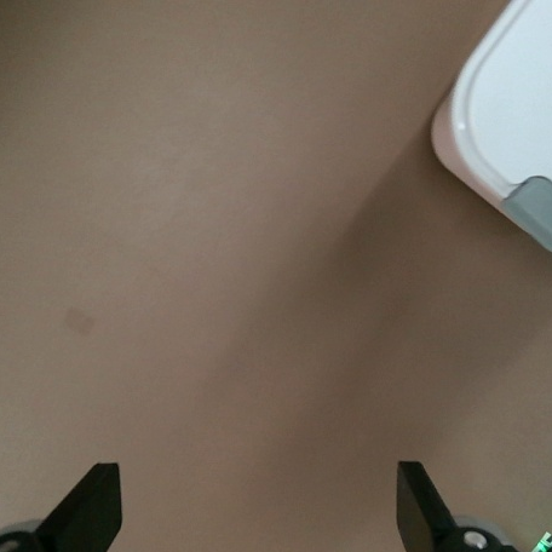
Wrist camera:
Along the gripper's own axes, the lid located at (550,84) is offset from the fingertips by 21 cm to the right, 21 cm up and 21 cm forward.
